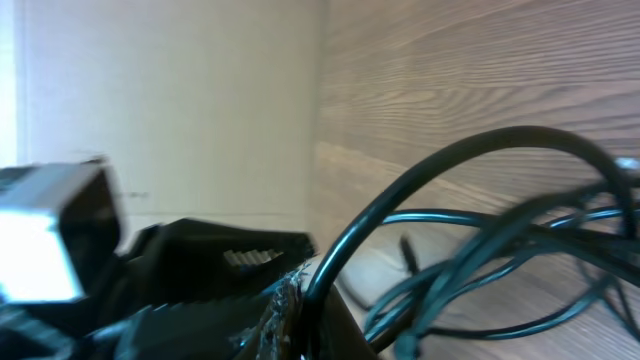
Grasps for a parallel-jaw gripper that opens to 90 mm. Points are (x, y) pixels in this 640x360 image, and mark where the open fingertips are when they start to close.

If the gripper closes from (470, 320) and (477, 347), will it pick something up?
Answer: Yes

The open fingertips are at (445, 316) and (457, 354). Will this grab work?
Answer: No

